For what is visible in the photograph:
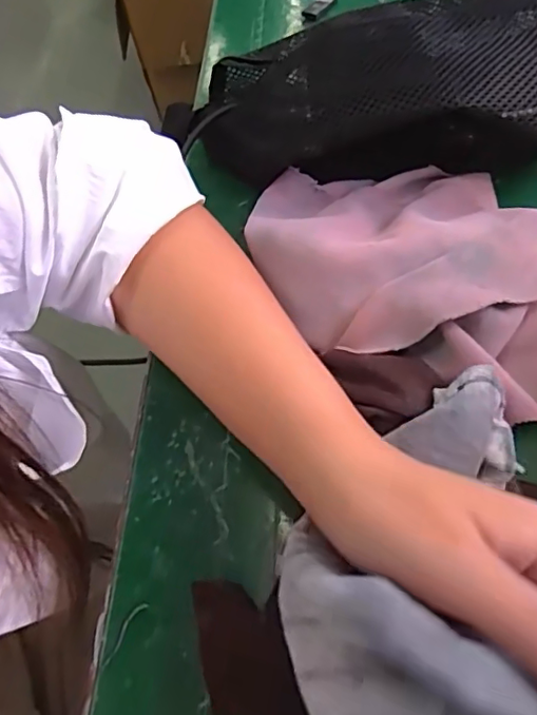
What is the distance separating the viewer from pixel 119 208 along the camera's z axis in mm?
277

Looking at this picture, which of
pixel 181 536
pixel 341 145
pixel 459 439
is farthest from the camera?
pixel 341 145

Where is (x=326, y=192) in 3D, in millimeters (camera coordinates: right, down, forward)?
(37, -106, 360)

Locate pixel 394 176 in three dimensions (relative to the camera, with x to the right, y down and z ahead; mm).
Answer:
(79, -115, 356)

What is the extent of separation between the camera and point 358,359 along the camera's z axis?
0.287m

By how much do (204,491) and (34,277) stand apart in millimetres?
129

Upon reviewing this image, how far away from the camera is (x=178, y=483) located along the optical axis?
0.986 ft

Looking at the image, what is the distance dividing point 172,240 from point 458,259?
138mm

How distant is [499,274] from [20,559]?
0.830 ft

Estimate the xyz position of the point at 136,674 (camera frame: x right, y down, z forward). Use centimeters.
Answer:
(-5.3, 12.0, 27.0)

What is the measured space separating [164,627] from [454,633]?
0.134 m

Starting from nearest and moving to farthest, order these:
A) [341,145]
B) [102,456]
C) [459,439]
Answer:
[459,439] → [341,145] → [102,456]

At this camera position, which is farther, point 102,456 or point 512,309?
point 102,456

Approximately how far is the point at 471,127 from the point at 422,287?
10.5cm

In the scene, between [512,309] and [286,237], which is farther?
[286,237]

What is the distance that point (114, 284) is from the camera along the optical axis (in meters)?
0.283

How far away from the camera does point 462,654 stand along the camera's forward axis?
0.182 metres

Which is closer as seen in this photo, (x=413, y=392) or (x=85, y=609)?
(x=413, y=392)

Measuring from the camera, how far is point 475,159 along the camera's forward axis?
13.33 inches

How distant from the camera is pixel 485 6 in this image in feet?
1.067

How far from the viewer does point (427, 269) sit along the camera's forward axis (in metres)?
0.286

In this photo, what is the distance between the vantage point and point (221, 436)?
30.8cm

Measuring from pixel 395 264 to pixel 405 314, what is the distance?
0.100 ft
